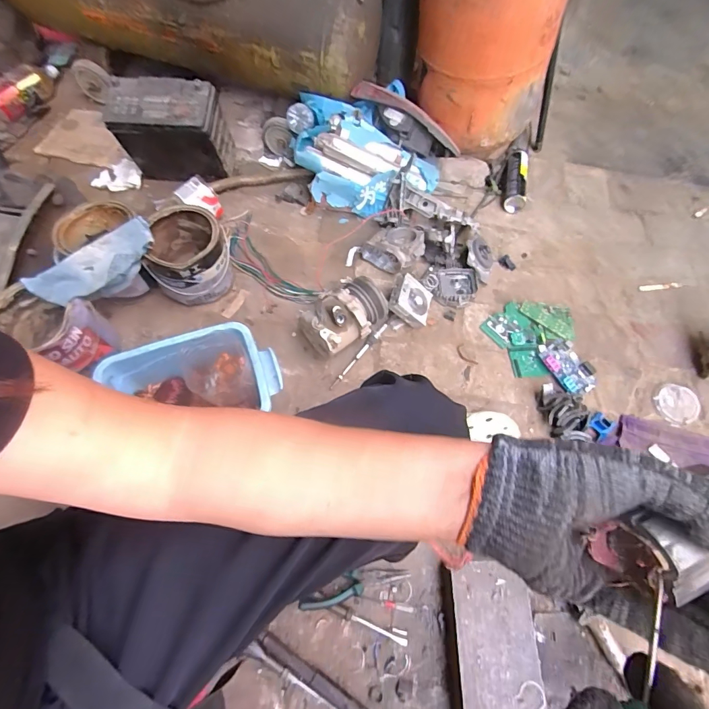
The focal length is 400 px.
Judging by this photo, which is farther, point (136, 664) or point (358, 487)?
point (136, 664)

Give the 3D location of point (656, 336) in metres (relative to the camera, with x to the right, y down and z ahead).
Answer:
(0.660, -0.039, 0.875)

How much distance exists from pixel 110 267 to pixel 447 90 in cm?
86.4

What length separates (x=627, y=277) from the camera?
939mm

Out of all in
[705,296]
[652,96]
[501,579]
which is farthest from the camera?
[652,96]

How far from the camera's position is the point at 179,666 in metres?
0.320

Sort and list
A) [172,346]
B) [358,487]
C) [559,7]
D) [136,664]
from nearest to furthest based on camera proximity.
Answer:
[358,487]
[136,664]
[172,346]
[559,7]

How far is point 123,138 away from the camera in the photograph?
1.004m

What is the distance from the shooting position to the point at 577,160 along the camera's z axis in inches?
43.89

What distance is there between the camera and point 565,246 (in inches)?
38.39

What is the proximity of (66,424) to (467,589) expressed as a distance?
61.9cm

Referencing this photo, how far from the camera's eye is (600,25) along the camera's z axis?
116.5 centimetres

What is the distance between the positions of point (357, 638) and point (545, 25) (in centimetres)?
118.0

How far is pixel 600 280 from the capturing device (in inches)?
36.73

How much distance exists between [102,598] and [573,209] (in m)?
1.183

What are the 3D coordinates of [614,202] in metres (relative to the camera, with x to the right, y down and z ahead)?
(0.675, -0.395, 1.040)

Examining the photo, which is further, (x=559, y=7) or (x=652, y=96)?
(x=652, y=96)

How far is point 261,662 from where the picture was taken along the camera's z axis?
2.048 feet

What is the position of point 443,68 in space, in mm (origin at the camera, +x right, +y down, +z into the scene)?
(206, -667, 933)

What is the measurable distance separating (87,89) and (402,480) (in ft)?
5.009

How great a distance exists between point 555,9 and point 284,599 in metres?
1.070

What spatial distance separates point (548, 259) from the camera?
37.96 inches

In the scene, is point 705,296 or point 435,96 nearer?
point 705,296
